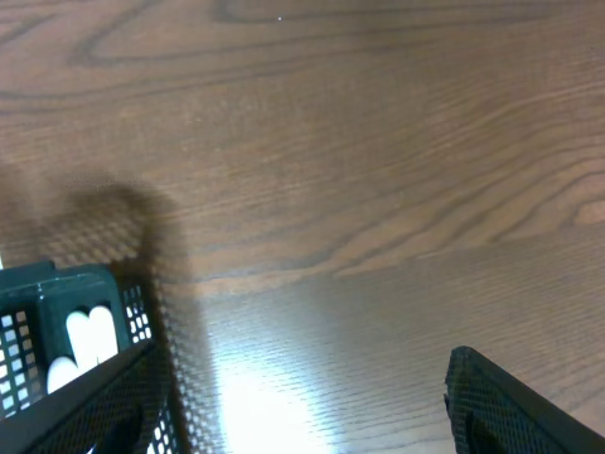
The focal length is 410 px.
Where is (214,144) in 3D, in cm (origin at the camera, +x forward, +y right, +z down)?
(37.4, -8.0, -7.6)

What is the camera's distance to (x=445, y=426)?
37.0 centimetres

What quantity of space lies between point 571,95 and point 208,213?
1.142ft

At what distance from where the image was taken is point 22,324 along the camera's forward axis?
0.351 m

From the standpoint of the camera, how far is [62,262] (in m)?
0.377

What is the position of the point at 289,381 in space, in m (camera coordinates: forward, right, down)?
(0.373, -0.012, 0.141)

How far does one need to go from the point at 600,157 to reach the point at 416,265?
194mm

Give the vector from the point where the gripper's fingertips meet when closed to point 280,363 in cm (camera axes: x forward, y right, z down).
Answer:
(27.8, -2.0, 9.0)

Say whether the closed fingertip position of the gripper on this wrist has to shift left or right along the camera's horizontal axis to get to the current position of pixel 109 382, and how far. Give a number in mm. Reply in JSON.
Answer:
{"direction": "left", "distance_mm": 36}

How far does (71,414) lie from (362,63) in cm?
36.7

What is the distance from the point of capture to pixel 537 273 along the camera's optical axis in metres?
0.368

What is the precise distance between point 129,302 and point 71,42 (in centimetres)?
25.0

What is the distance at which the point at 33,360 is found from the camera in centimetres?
35.9

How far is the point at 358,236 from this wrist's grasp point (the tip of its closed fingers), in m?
0.283

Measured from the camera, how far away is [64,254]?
1.237 ft

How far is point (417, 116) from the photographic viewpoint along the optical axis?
371 millimetres

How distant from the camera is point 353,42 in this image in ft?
1.220

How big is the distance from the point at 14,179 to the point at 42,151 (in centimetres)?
3.7

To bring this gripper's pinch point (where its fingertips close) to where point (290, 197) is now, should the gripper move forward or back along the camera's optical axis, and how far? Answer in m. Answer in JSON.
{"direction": "forward", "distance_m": 0.278}

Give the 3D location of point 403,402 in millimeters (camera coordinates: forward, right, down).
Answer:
(371, 92, 160)

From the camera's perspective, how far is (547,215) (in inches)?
14.49

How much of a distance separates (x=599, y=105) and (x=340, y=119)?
0.773ft
